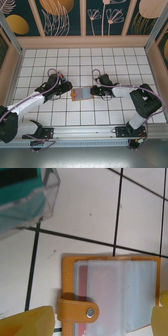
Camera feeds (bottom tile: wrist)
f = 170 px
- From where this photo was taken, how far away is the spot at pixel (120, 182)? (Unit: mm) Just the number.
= 223
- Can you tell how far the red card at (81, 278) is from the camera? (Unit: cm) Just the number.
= 18.2
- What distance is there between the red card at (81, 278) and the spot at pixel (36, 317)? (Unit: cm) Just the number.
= 10.6
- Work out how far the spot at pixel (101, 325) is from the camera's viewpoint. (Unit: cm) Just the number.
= 18.8
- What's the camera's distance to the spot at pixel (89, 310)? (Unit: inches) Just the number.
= 6.9
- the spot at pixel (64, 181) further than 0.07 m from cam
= yes
